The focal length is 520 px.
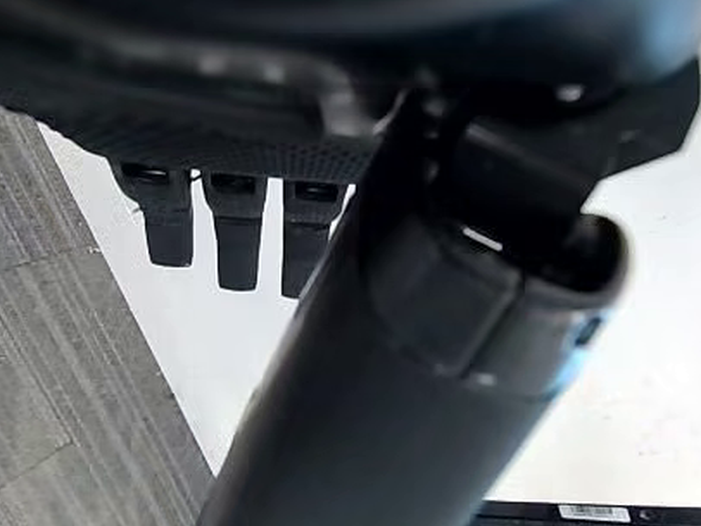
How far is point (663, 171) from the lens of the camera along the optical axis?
1.127 feet

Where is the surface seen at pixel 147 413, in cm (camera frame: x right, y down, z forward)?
(-30.2, 22.3, 75.2)

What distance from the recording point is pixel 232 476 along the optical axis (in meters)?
0.071

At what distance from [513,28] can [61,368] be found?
73.8cm

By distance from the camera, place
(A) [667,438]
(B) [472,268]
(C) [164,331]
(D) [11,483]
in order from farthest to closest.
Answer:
(C) [164,331]
(D) [11,483]
(A) [667,438]
(B) [472,268]

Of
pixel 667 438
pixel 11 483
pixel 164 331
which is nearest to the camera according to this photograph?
pixel 667 438

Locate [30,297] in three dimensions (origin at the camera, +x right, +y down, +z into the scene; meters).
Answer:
(-0.401, 0.043, 0.637)

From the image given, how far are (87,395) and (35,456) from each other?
0.094 metres

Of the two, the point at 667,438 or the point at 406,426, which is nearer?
the point at 406,426

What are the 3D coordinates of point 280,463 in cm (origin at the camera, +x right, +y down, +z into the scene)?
(-0.9, 2.5, 6.4)

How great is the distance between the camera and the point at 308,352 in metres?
0.061

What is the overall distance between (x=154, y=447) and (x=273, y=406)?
2.575 ft

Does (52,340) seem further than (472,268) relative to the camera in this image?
Yes

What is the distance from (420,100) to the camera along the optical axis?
5.8 centimetres

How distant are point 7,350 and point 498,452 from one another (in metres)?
0.698

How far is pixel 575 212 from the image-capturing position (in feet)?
0.193

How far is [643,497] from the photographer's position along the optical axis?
0.450 metres

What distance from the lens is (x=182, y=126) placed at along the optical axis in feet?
0.215

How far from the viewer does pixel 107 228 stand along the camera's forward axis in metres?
0.702

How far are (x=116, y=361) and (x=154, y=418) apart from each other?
10.7 cm

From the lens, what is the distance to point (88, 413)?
0.678 metres

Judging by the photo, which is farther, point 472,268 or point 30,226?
point 30,226

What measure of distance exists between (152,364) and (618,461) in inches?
24.44
